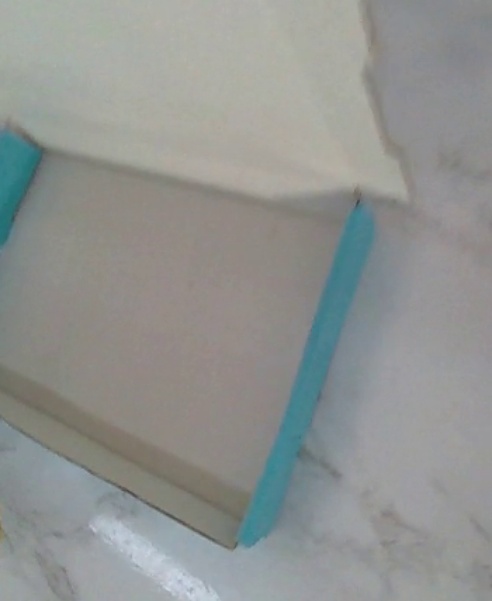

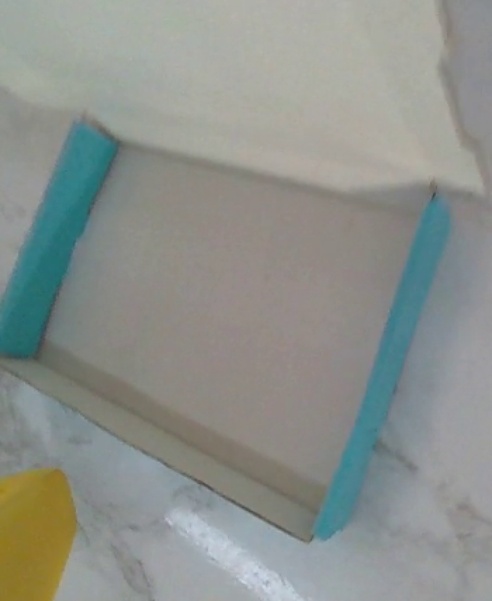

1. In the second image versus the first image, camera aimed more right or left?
Left.
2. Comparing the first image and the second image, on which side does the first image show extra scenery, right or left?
Right.
